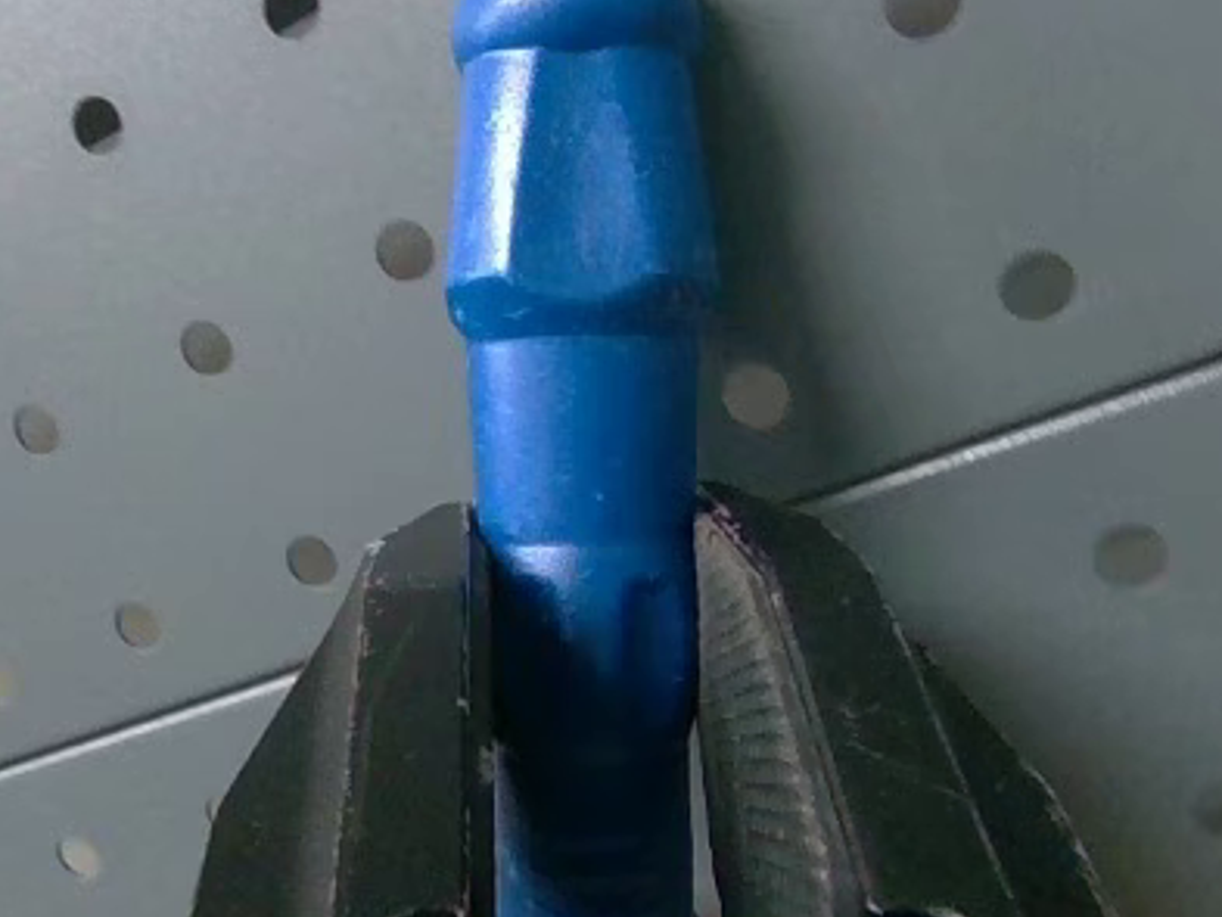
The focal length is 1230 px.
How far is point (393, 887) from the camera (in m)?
0.06
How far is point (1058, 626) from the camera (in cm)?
11.5
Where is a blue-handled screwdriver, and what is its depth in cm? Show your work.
Position in the image: (579, 284)
Edges: (480, 531), (691, 531)
Size in pixels = 691 - 480 = 211 px
Physical size ≈ 1.6 cm
Distance = focal length · physical size / size in pixels = 1230 · 1.6 / 211 = 9.3 cm
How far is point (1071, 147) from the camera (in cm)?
10.4
